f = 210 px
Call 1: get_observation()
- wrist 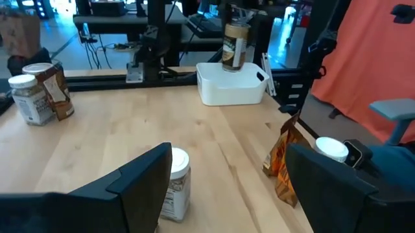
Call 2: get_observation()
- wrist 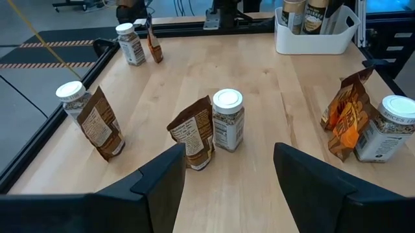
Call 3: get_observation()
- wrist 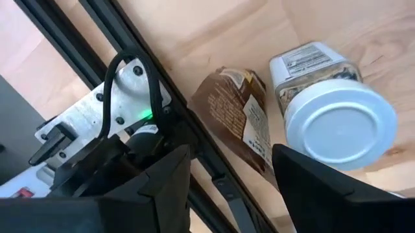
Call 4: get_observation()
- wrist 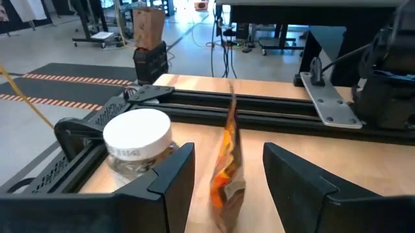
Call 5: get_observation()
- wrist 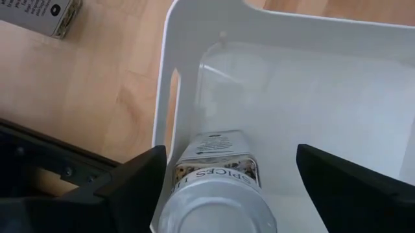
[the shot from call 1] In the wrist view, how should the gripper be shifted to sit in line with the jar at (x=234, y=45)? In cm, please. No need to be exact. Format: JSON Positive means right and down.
{"right_cm": 5, "down_cm": -5}
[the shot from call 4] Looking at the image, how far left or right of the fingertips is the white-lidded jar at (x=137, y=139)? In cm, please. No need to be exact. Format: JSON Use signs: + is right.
{"right_cm": -6}
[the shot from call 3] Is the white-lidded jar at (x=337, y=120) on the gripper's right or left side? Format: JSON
{"estimate": "right"}
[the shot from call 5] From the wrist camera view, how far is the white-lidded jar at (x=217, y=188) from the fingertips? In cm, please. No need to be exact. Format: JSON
{"estimate_cm": 3}
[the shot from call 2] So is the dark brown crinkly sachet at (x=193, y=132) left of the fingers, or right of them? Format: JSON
{"estimate": "left"}
